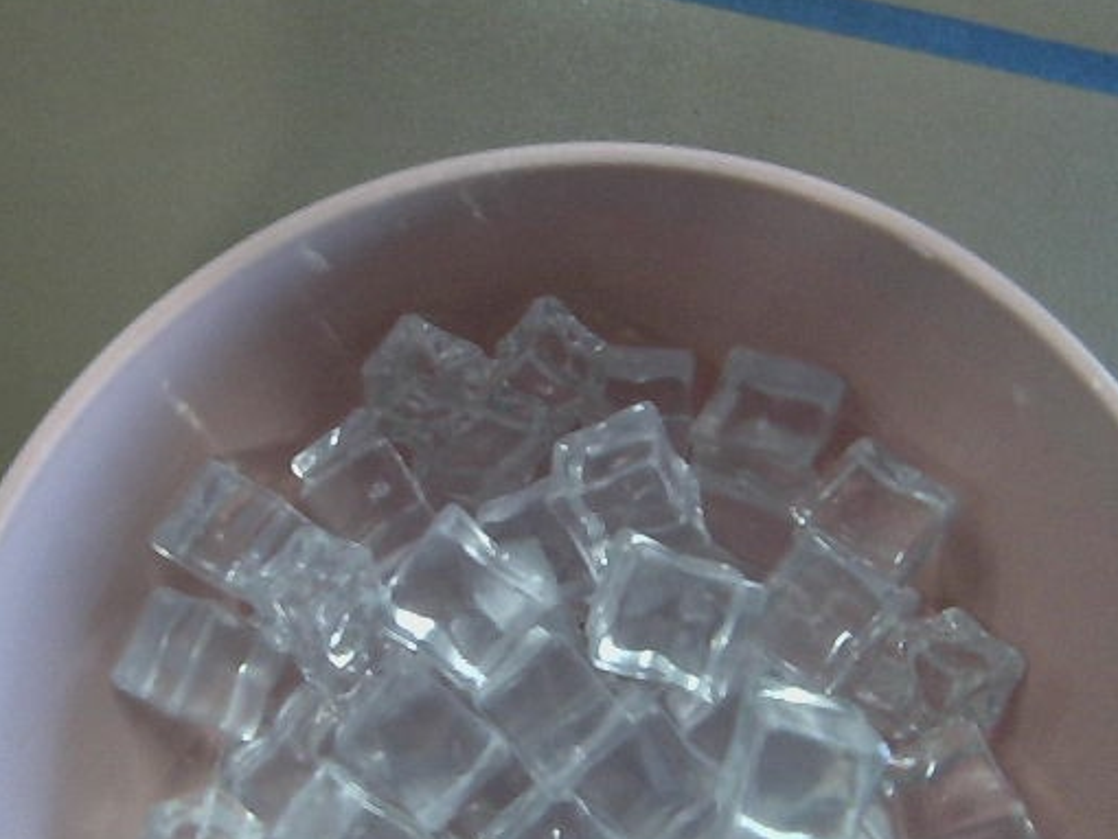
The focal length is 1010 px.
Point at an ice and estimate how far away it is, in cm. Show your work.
Pixel: (965, 829)
Edge pixels: (899, 838), (1009, 783)
Size in pixels = √((1009 − 899)² + (838 − 783)²) = 123 px
True size ≈ 2.3 cm
Depth = focal length × true size ÷ size in pixels = 1010 × 2.3 ÷ 123 = 18.9 cm
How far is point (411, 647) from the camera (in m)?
0.187
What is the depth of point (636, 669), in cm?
18.6
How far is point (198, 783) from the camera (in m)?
0.207
